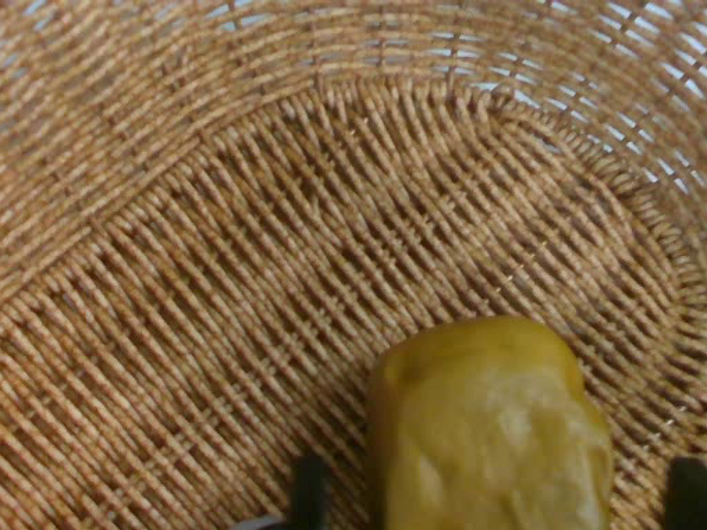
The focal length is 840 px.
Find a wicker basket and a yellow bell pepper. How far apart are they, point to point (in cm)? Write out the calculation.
Wicker basket: at (184, 207), depth ≈ 23.6 cm
Yellow bell pepper: at (490, 455), depth ≈ 17.4 cm
Offset across the image ≈ 9.7 cm
Depth offset = 23.6 - 17.4 = 6.2 cm
Total distance = sqrt(offset across the image^2 + depth offset^2) = sqrt(9.7^2 + 6.2^2) = 11.5 cm
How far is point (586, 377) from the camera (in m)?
0.233
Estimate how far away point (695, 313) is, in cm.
24.0
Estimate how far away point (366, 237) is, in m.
0.238
